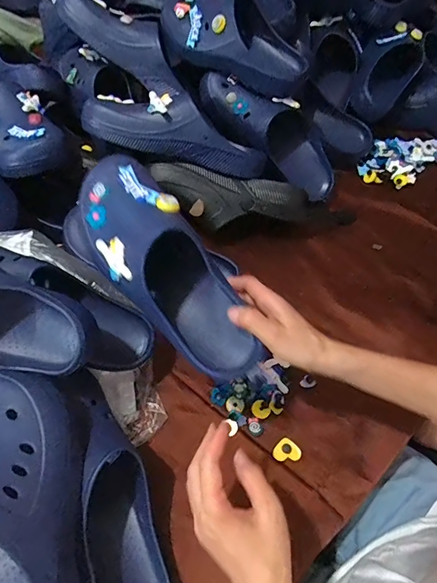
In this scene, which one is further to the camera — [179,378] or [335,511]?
[179,378]

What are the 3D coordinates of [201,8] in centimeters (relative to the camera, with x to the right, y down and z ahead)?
(-2.8, -46.6, 65.7)

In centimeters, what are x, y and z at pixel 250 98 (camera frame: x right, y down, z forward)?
(5.5, -33.0, 68.1)

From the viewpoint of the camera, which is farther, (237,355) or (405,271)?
(405,271)

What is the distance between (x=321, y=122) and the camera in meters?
0.812

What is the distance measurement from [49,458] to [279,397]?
0.289m

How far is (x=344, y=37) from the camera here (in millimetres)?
818

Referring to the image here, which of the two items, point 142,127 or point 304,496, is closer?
point 304,496

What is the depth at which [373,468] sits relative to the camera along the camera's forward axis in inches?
19.93

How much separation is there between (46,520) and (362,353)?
325mm

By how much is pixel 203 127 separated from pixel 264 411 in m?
0.428

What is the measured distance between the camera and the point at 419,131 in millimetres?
920

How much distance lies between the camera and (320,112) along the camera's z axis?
798 millimetres

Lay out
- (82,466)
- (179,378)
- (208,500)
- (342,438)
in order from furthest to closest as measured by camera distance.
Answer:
1. (179,378)
2. (342,438)
3. (82,466)
4. (208,500)

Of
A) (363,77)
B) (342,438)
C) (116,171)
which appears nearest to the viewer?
(116,171)

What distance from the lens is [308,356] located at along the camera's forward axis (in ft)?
1.298

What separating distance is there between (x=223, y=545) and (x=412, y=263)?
1.770ft

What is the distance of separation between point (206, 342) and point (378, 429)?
0.871 feet

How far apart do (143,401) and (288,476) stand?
21.1cm

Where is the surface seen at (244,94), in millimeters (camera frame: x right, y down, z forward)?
(45, -338, 684)

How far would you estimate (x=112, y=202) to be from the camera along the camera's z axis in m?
0.436

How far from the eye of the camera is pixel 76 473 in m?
0.383

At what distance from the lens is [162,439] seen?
0.526 m
